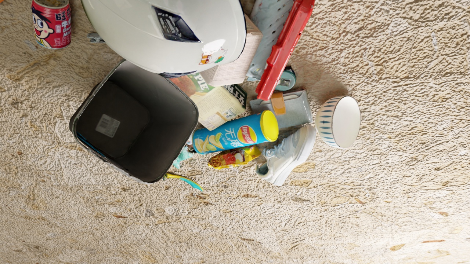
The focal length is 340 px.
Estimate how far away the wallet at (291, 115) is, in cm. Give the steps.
Opposite edges: (252, 113), (308, 101)
True size parallel to the image plane ≈ 13.3 cm
Apparent size = √((308 - 252)² + (113 - 101)²) = 57 px
Distance = focal length · true size / apparent size = 340 · 13.3 / 57 = 79.3 cm
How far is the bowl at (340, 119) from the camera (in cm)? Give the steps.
Opposite edges: (340, 95), (340, 148)
True size parallel to the image plane ≈ 11.7 cm
Apparent size = 148 - 95 = 53 px
Distance = focal length · true size / apparent size = 340 · 11.7 / 53 = 75.1 cm
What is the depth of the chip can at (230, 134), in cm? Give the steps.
Opposite edges: (192, 141), (278, 124)
True size parallel to the image plane ≈ 20.9 cm
Apparent size = √((278 - 192)² + (141 - 124)²) = 88 px
Distance = focal length · true size / apparent size = 340 · 20.9 / 88 = 80.7 cm
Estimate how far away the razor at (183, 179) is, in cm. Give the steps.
Opposite edges: (163, 176), (203, 189)
True size parallel to the image plane ≈ 12.7 cm
Apparent size = √((203 - 163)² + (189 - 176)²) = 42 px
Distance = focal length · true size / apparent size = 340 · 12.7 / 42 = 102.8 cm
